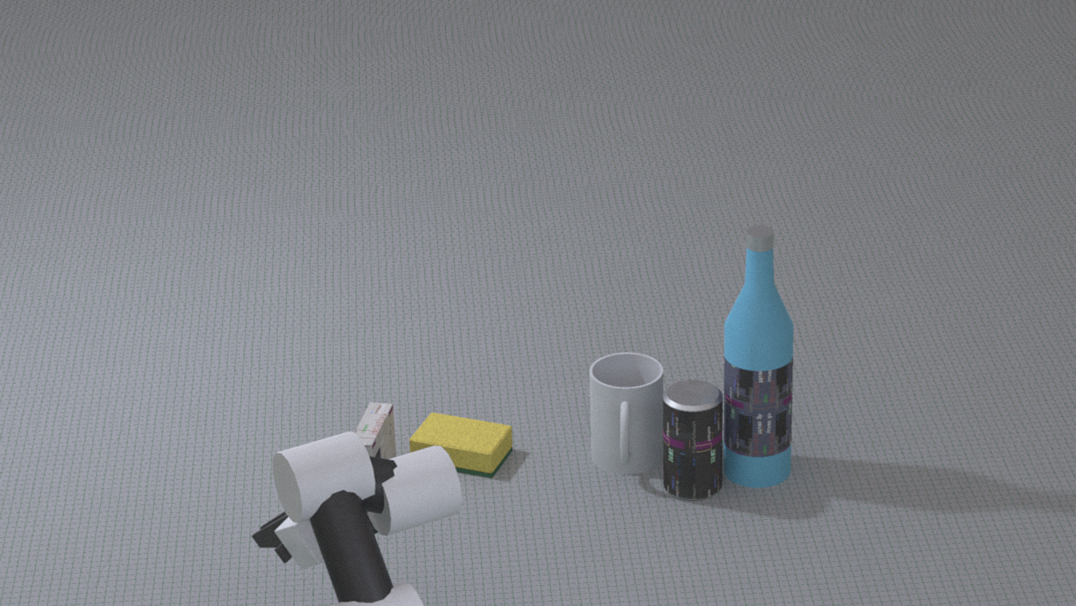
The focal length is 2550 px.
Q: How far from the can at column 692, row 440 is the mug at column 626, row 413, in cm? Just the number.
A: 8
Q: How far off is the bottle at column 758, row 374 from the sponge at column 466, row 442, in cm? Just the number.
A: 35
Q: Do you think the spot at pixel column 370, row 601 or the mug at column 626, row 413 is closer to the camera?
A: spot at pixel column 370, row 601
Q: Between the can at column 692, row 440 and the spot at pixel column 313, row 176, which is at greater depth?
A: spot at pixel column 313, row 176
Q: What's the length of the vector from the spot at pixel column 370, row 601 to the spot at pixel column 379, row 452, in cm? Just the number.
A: 52
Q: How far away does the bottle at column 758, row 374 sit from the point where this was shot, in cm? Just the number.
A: 279
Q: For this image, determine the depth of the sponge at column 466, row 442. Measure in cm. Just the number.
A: 290
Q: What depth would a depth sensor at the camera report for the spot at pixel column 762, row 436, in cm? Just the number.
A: 283
